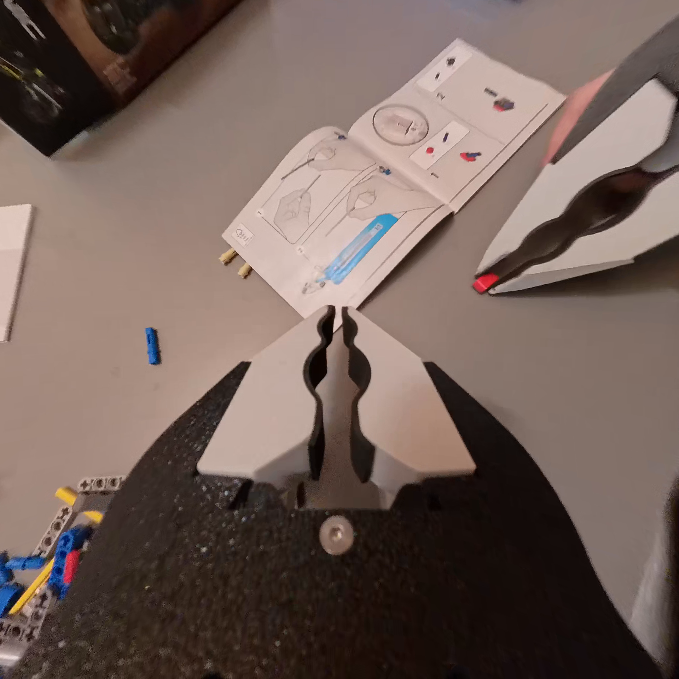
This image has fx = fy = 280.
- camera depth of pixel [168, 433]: 7 centimeters
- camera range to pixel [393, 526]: 5 centimeters
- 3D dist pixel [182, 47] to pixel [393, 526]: 37 centimeters
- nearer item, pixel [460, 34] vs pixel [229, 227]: pixel [229, 227]
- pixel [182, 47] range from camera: 24 centimeters
